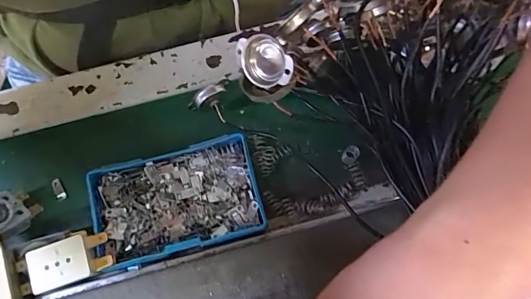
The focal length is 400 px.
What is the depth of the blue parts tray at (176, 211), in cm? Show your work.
Edge pixels: (92, 223), (256, 181)
Physical size ≈ 12.1 cm
Size in pixels = √((256 − 92)² + (223 − 181)²) = 169 px
Distance from the camera = focal length × physical size ÷ size in pixels = 400 × 12.1 ÷ 169 = 28.6 cm
